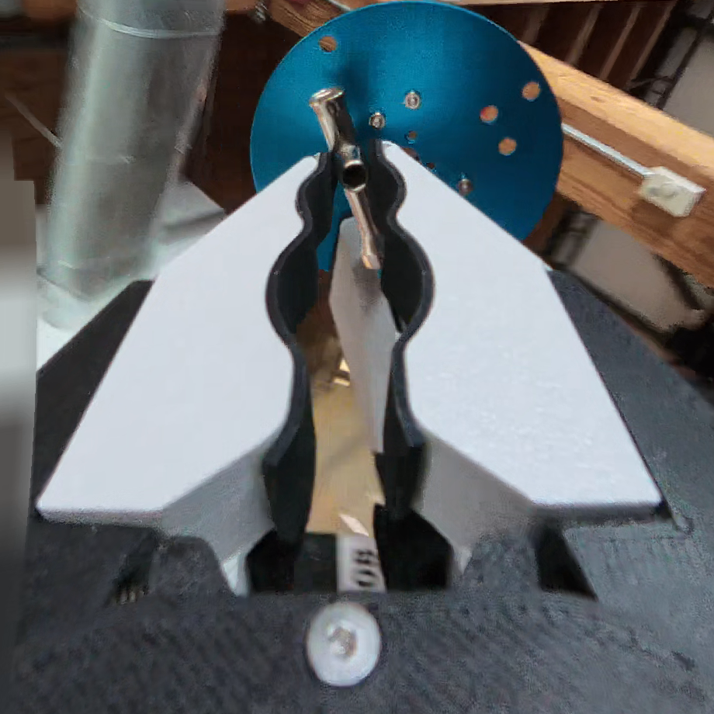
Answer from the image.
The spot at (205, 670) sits 6 centimetres from the camera.
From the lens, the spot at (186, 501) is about 7 centimetres away.
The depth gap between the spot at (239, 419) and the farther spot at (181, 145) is 206 centimetres.
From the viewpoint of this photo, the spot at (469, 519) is 7 centimetres away.
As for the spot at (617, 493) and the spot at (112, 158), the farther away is the spot at (112, 158).
